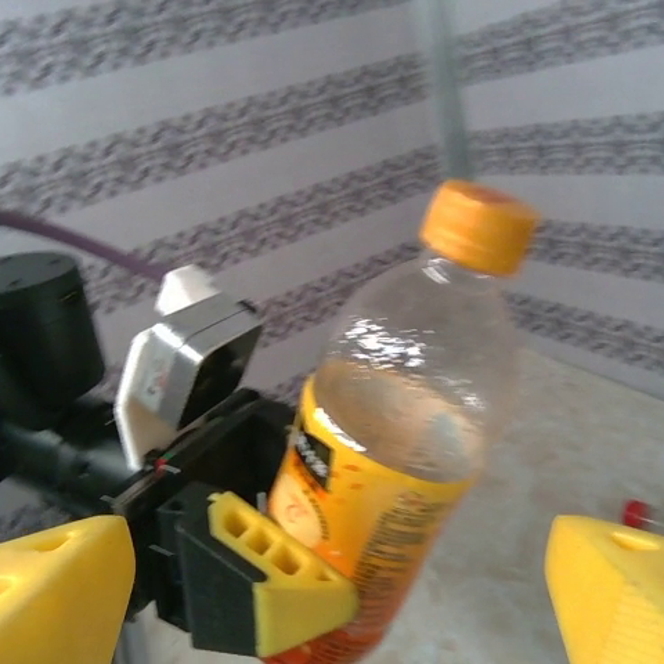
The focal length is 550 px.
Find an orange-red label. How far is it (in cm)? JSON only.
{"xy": [372, 519], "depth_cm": 18.2}
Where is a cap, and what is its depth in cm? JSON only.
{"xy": [477, 227], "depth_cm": 15.4}
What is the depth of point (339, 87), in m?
0.764
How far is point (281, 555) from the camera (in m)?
0.195
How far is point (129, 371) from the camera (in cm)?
20.7
